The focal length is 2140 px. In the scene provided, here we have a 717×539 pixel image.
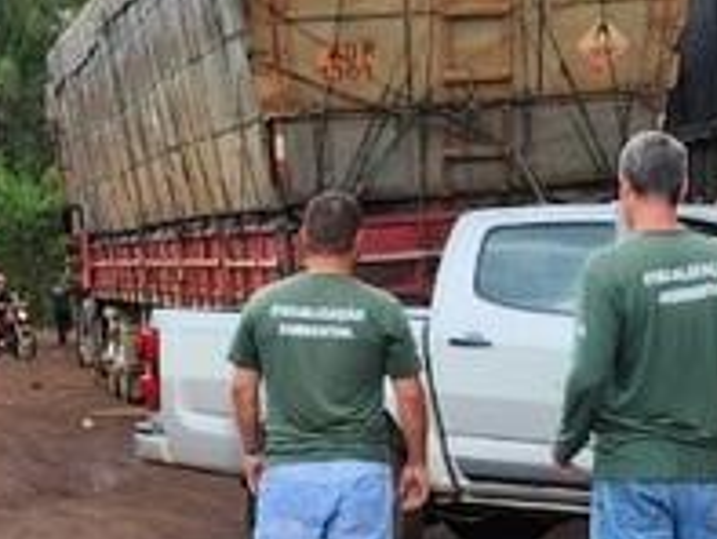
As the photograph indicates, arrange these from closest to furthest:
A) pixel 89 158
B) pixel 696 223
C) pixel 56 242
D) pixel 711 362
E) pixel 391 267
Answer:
pixel 711 362 → pixel 696 223 → pixel 391 267 → pixel 89 158 → pixel 56 242

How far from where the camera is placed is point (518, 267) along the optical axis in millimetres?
9527

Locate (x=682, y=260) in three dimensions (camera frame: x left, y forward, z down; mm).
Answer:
(-876, 5832, -25)

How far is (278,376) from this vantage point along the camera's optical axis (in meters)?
6.32

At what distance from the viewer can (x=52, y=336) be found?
44811mm

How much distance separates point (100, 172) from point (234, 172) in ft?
35.1

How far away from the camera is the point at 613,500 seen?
19.1ft

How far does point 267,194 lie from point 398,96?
1148 mm

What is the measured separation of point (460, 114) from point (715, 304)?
6.12m

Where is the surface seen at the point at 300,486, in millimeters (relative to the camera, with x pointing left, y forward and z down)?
(171, 6271, 634)

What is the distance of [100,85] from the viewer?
22.7m

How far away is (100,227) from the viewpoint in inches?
996

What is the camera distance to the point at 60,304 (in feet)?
126

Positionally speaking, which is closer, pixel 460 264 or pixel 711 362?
pixel 711 362

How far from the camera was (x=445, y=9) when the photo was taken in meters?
11.9

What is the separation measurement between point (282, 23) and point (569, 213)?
118 inches

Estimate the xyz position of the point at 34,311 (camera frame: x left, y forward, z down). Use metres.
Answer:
(7.58, 49.94, 0.98)

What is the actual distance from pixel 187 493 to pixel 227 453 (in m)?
4.04

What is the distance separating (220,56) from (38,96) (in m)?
43.6

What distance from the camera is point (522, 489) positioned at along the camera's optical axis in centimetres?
936

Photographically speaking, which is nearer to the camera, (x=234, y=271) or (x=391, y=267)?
(x=391, y=267)

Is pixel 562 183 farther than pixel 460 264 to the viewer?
Yes

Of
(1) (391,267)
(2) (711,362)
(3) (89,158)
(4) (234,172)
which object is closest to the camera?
(2) (711,362)
